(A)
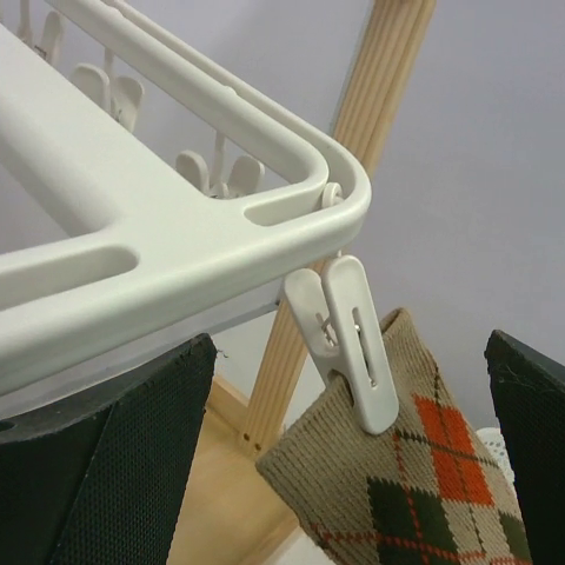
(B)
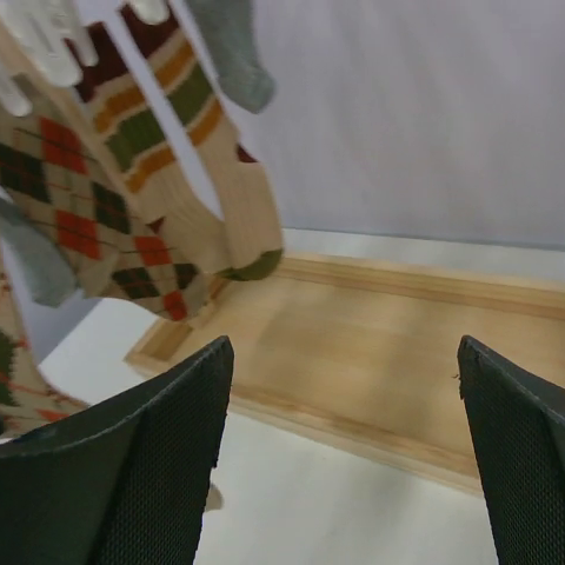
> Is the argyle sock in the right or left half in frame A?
Right.
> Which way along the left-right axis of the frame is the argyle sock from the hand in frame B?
Left.
